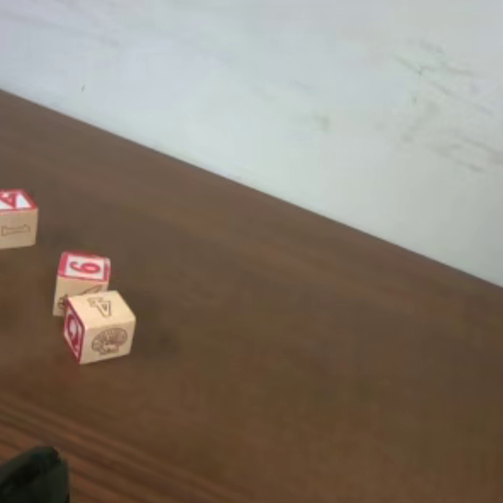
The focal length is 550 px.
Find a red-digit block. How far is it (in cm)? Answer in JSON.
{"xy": [84, 277], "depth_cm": 34.7}
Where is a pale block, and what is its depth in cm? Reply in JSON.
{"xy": [101, 327], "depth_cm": 31.9}
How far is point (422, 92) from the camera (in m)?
0.566
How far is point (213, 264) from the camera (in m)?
0.469
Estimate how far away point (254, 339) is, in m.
0.402
